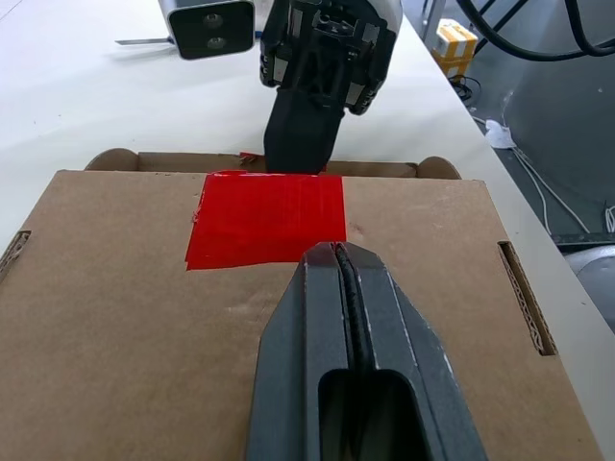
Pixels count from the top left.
The spot at (314, 99) sits 16 cm from the camera.
Looking through the camera, the spot at (378, 180) is about 13 cm away.
The camera sees the spot at (402, 253) at a depth of 11 cm.
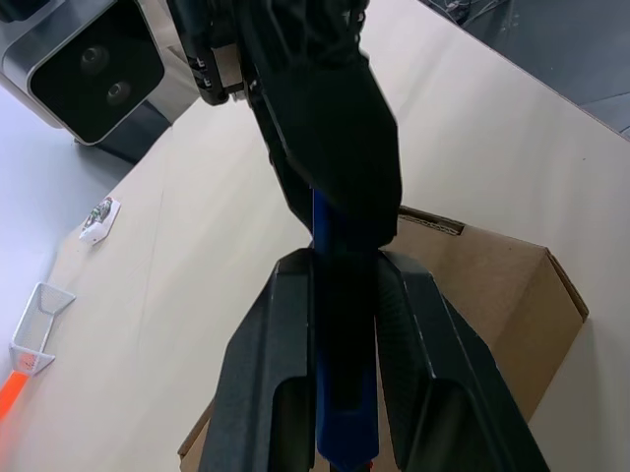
The spot at (409, 292) sits 7 cm from the camera.
Looking through the camera, the spot at (147, 309) is about 49 cm away.
The camera sees the spot at (495, 276) at a depth of 12 cm.
